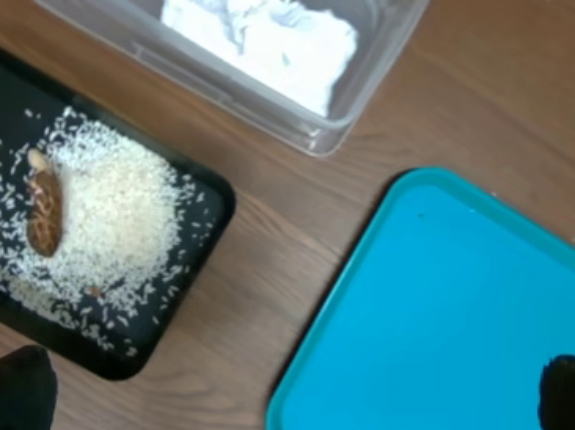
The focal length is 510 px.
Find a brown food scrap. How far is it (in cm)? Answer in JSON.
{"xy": [44, 184], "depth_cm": 41.6}
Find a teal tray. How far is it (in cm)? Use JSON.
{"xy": [467, 297], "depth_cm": 48.5}
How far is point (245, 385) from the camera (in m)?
0.450
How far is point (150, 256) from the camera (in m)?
0.445
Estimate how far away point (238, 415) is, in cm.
44.7
